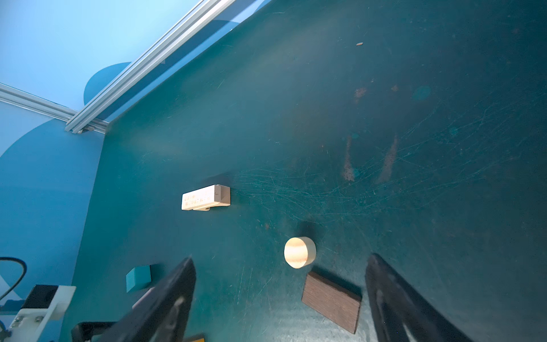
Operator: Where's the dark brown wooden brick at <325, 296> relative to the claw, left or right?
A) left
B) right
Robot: B
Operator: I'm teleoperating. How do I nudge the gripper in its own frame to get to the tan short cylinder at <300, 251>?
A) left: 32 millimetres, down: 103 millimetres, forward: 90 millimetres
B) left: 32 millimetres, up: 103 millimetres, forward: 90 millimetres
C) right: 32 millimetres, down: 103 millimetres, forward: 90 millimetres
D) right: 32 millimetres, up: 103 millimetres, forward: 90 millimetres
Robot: C
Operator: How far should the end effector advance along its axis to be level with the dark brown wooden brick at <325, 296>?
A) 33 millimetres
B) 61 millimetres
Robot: B
